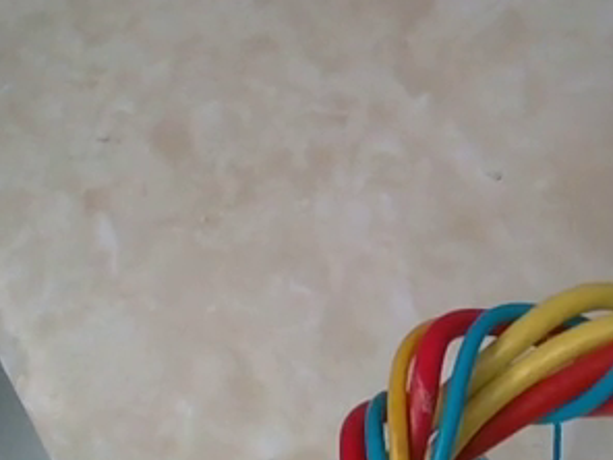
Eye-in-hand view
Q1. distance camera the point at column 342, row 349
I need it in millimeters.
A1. 261 mm

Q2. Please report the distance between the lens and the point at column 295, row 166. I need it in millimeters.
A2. 303 mm

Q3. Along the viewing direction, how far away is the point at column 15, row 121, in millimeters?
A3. 362 mm

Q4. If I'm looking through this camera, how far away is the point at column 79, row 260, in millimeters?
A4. 314 mm

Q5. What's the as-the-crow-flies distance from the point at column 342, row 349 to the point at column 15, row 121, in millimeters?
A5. 189 mm

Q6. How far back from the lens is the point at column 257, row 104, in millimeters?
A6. 324 mm

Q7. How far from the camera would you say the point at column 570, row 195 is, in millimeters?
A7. 262 mm

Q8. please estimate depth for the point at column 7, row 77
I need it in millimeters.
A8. 378 mm

